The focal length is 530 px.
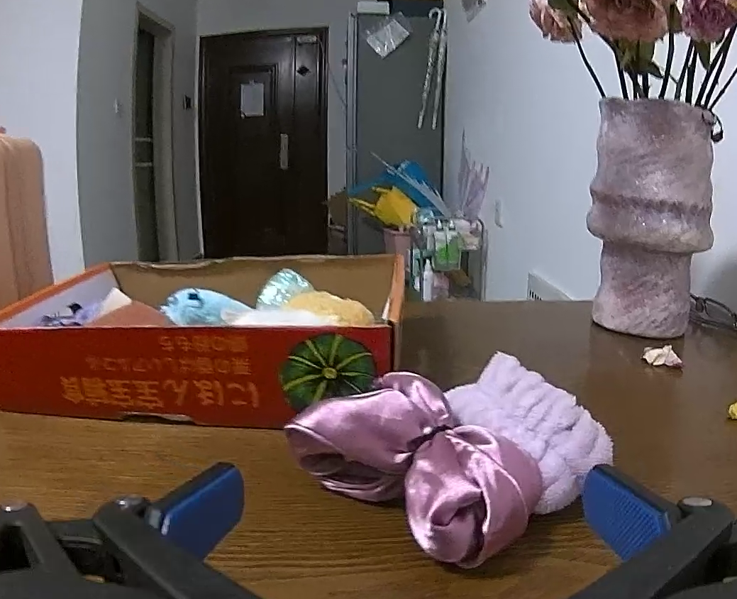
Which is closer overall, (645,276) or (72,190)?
(645,276)

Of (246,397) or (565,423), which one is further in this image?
(246,397)

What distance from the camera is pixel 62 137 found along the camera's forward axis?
7.835 ft

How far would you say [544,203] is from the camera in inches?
55.33

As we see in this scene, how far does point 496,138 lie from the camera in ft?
6.074

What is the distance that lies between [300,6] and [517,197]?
3.674 m

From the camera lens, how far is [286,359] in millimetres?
313

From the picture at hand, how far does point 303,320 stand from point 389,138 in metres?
2.758

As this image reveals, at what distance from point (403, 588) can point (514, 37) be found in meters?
1.763

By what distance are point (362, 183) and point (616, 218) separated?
252.7 cm

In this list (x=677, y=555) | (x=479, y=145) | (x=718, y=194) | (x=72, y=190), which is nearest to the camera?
(x=677, y=555)

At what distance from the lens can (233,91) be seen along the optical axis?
14.661 ft

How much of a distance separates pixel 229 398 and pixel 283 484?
0.255 ft

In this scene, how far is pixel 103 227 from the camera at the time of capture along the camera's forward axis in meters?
2.850

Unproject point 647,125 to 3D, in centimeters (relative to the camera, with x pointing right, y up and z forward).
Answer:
(25.7, 17.0, 43.0)

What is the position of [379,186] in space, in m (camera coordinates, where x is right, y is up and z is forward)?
(0.052, 0.611, 2.818)

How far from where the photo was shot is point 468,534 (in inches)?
7.53

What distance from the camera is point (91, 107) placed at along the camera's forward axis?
253.9 cm

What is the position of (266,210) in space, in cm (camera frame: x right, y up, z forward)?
(-94.5, 82.4, 477.9)

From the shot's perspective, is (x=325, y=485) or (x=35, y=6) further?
(x=35, y=6)

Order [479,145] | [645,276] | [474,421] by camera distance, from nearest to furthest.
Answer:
[474,421] → [645,276] → [479,145]

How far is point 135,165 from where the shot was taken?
11.212 ft

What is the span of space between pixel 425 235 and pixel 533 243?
591mm
